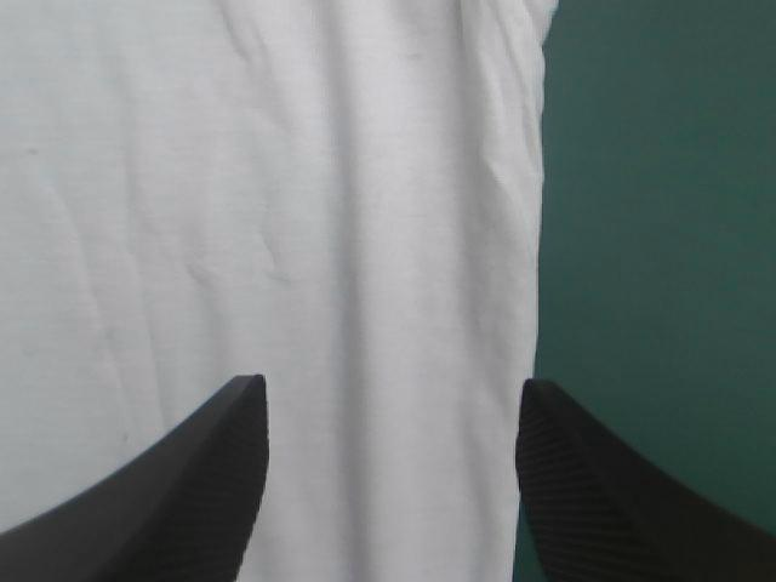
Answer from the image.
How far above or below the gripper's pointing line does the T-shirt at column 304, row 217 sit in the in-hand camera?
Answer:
Up 14 mm
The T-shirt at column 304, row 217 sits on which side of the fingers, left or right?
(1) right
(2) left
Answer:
2
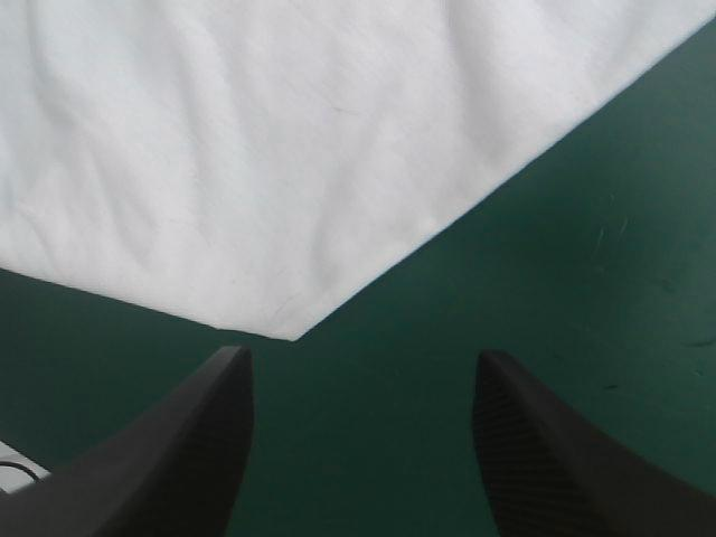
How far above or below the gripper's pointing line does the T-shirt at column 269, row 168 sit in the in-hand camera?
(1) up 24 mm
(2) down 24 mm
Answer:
1
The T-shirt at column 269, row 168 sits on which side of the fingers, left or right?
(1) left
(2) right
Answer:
1
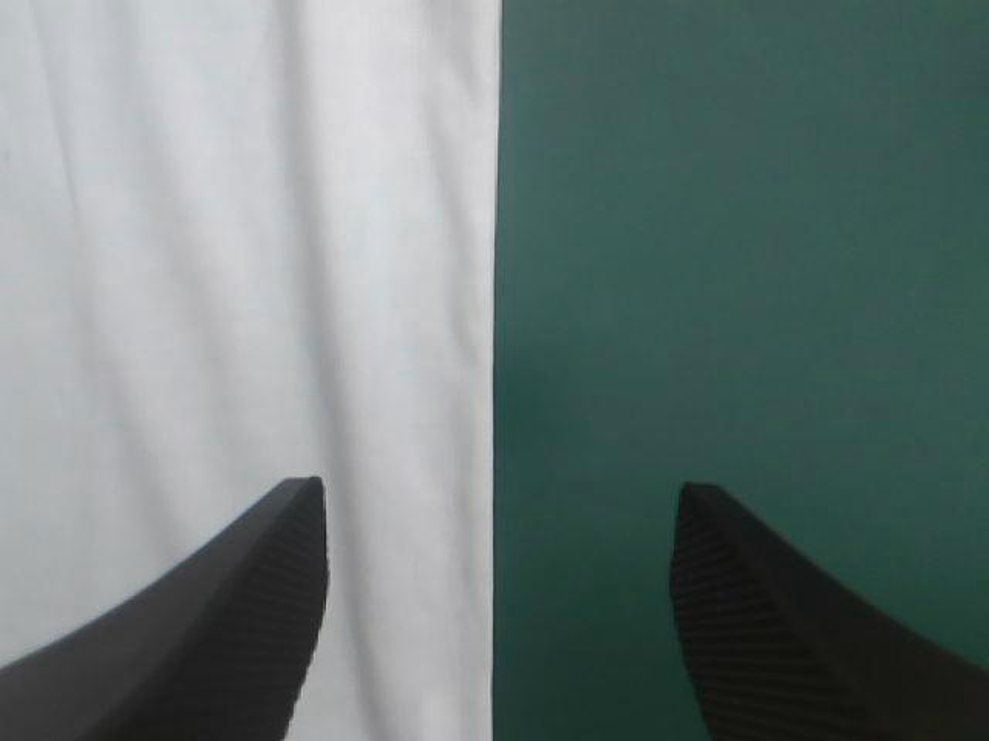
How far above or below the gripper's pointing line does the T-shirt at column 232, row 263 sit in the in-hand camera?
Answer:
Up 11 mm
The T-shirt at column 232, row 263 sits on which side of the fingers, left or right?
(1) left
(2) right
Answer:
1
